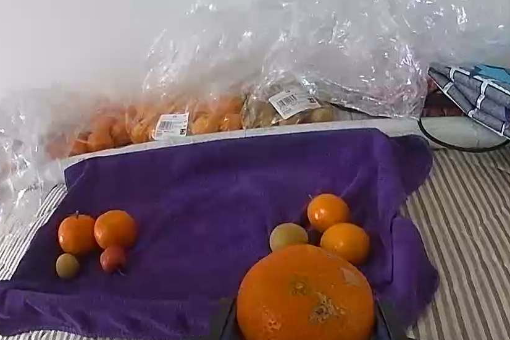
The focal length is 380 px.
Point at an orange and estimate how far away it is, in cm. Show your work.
Pixel: (302, 303)
Edge pixels: (236, 312), (373, 312)
Span in pixels = 373 − 236 = 137 px
Physical span ≈ 4.0 cm
Depth = focal length × physical span / span in pixels = 380 × 4.0 / 137 = 11.1 cm
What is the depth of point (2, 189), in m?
0.363
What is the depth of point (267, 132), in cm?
38.6
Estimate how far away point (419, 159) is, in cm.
34.5
